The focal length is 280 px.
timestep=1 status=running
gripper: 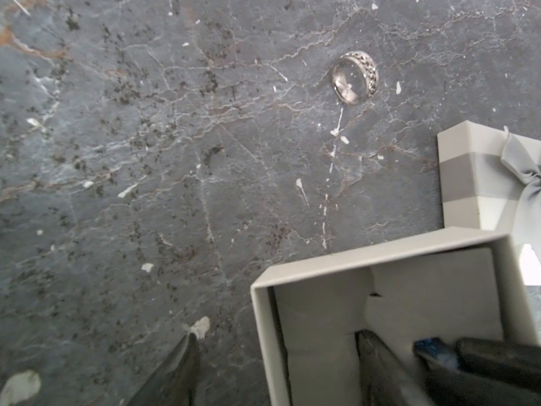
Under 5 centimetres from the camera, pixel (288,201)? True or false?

false

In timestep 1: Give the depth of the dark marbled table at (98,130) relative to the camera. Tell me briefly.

Roughly 9.8 centimetres.

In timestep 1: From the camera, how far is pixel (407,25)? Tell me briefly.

15.3 centimetres.

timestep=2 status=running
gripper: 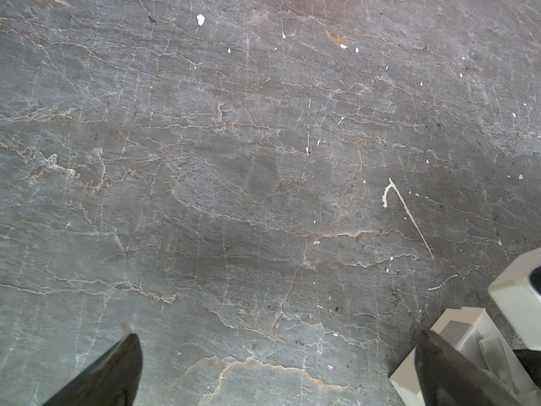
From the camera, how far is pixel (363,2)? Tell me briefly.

Somewhere near 28.1 centimetres.

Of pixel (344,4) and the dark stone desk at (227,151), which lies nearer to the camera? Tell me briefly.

The dark stone desk at (227,151), I think.

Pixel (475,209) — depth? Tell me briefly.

Roughly 24.7 centimetres from the viewpoint.

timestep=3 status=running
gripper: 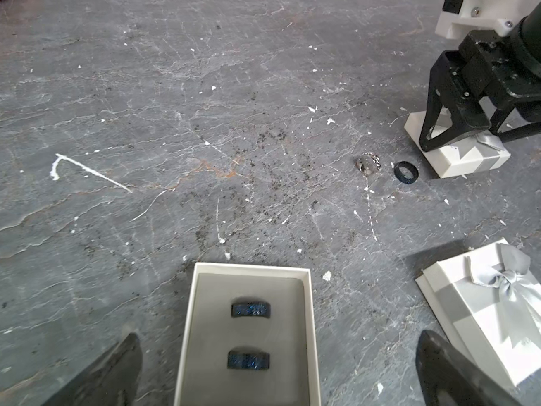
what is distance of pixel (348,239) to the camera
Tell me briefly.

Approximately 23.4 centimetres.

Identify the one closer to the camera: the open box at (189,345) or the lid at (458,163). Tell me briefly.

The open box is the nearer one.

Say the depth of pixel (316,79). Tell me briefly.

Maybe 35.1 centimetres.

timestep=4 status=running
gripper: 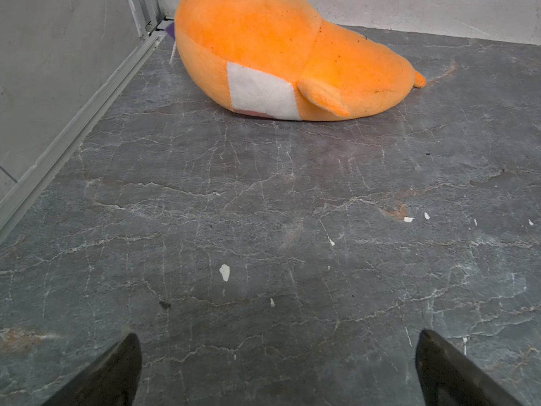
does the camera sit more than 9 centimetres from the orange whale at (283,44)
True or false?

true

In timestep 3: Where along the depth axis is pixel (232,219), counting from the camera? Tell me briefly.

The camera is 22.5 centimetres from pixel (232,219).

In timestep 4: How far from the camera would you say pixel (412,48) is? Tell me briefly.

The depth is 32.1 centimetres.

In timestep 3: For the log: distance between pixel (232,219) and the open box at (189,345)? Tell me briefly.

Approximately 8.8 centimetres.

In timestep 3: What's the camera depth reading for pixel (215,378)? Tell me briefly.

About 16.8 centimetres.

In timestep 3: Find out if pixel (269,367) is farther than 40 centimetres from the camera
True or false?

false

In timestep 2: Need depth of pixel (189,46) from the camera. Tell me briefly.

Roughly 22.1 centimetres from the viewpoint.

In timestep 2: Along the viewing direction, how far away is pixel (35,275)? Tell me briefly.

It's roughly 16.2 centimetres from the lens.

